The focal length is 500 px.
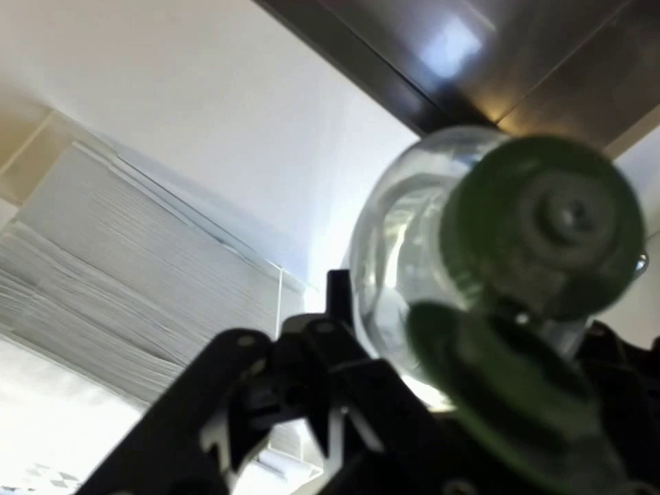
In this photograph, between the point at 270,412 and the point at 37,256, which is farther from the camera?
the point at 37,256

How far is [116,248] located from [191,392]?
0.279m

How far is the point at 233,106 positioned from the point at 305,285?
0.188 m

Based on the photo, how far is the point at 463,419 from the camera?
94mm

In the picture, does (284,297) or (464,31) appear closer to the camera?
(284,297)

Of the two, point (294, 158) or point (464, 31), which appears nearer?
point (294, 158)

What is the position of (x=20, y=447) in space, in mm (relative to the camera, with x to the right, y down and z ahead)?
(-180, 116, 294)

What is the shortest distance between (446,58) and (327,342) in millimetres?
473

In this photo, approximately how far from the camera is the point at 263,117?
14.48 inches

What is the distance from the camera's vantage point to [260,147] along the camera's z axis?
38.4 centimetres

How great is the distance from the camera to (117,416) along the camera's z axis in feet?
0.937

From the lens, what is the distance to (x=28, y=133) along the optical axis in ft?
1.213

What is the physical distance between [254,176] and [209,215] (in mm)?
55

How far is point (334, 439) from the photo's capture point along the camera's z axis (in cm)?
10.5

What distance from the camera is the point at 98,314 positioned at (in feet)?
1.009

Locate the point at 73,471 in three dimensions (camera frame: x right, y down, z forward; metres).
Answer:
(-0.159, 0.139, 0.313)

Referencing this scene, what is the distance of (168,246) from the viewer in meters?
0.390

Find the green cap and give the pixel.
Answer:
(542, 219)
